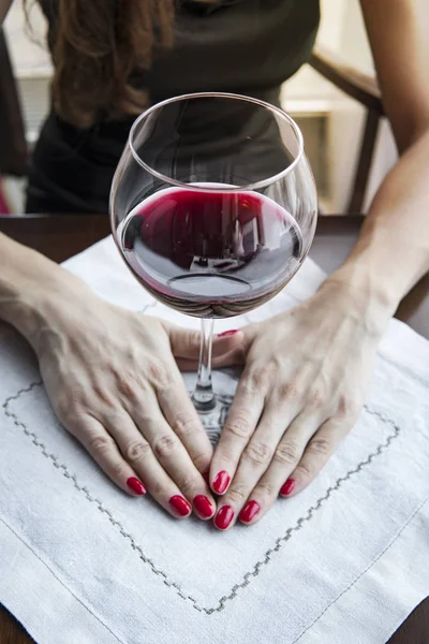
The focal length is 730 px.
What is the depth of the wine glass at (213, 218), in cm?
46.4
